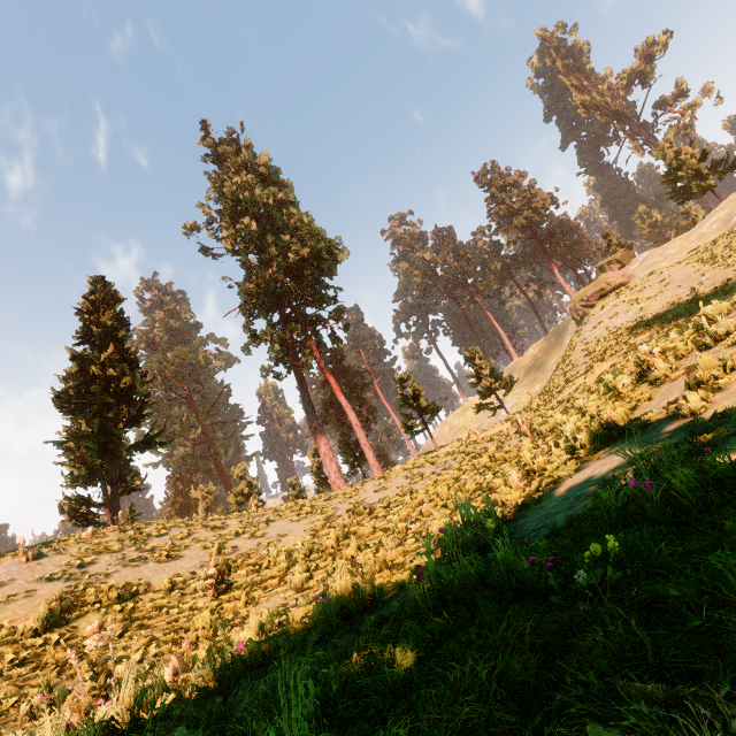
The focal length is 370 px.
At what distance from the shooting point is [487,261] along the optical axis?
71250mm

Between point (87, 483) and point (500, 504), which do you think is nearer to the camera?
point (500, 504)

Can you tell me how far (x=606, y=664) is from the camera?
1403 millimetres

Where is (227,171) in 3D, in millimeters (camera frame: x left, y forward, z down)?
(15241, 39812, -21213)

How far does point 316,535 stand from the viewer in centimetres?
1179

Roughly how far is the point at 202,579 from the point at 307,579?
3.55 m

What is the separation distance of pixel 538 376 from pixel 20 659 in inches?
1982

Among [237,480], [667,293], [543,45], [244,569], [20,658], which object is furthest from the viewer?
[543,45]

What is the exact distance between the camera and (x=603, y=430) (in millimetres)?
6090

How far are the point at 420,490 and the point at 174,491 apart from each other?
57504 millimetres

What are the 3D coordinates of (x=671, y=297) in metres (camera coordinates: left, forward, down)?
(-19.51, 23.69, -4.55)

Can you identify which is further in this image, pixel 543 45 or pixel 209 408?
pixel 543 45

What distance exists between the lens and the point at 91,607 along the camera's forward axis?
8.80 meters

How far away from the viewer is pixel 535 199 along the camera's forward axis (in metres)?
58.8

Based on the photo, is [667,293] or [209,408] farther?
[209,408]

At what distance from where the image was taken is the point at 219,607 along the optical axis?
8273 mm

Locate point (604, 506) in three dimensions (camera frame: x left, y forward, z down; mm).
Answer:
(-1932, 3008, 1133)

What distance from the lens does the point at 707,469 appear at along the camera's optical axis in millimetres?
2641

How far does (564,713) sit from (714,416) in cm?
404

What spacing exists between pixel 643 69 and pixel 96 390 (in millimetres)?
95074

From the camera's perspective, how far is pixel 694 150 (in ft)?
123

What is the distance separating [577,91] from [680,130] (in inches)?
732

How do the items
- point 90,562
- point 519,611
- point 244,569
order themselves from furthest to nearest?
point 90,562, point 244,569, point 519,611
